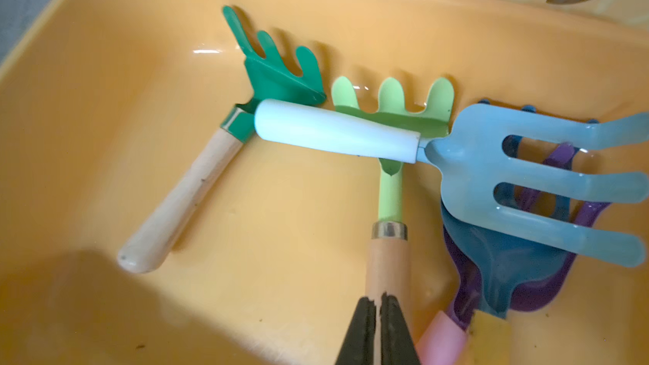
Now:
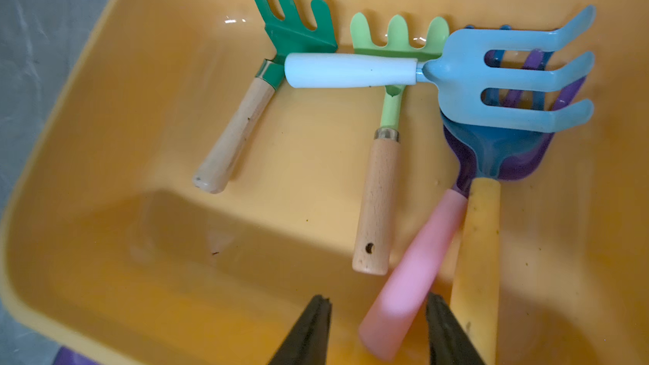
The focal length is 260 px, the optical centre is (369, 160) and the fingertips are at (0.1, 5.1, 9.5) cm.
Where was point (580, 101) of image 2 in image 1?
[625, 234]
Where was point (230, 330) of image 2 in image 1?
out of view
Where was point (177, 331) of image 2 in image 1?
out of view
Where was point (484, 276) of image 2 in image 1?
out of view
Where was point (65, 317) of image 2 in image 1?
out of view
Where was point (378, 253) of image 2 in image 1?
out of view
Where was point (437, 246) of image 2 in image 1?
out of view
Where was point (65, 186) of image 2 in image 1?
out of view
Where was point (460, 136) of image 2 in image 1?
[463, 243]
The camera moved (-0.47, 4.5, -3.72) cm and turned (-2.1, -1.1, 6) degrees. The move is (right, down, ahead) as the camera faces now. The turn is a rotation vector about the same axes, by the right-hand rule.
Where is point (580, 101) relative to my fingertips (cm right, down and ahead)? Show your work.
Same point in image 1: (625, 234)
Lens distortion: small, but non-square pixels can throw off triangulation
Depth ≈ 16.0 cm
Right of the camera ≈ 13.0 cm
Down from the camera ≈ -3.4 cm
From the fingertips = (right, down, depth) − fingertips = (13.0, -3.4, 16.0) − (0.1, 5.1, 9.5) = (12.9, -8.5, 6.5) cm
Is that point where the fingertips would close? no
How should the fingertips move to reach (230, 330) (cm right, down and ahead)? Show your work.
Same point in image 1: out of view, so can't triangulate
Depth ≈ 15.3 cm
Right of the camera ≈ -8.2 cm
Down from the camera ≈ 9.4 cm
From the fingertips = (right, down, depth) − fingertips = (-8.2, 9.4, 15.3) − (0.1, 5.1, 9.5) = (-8.3, 4.3, 5.8) cm
Is that point where the fingertips would close? no
